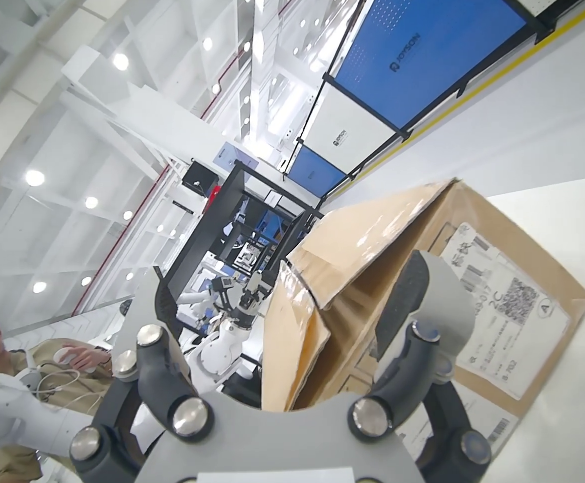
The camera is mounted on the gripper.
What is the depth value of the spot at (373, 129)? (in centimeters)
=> 286.8 cm
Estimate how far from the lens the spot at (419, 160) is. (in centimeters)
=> 212.3 cm
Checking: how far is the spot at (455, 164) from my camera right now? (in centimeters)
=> 158.7 cm
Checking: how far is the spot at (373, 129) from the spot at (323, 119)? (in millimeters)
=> 661 mm
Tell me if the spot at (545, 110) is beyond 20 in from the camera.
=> yes
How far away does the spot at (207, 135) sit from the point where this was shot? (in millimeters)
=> 4155 mm
